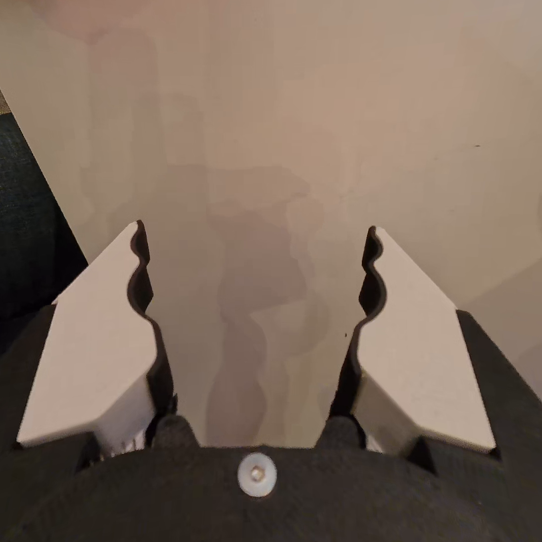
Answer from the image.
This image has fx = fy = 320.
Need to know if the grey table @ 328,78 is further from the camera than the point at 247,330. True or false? True.
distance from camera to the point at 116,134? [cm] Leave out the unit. 22.2
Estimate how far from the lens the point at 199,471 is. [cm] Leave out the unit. 5.1
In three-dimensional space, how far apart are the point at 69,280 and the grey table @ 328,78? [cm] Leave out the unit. 28.1
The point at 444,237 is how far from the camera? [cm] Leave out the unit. 19.7
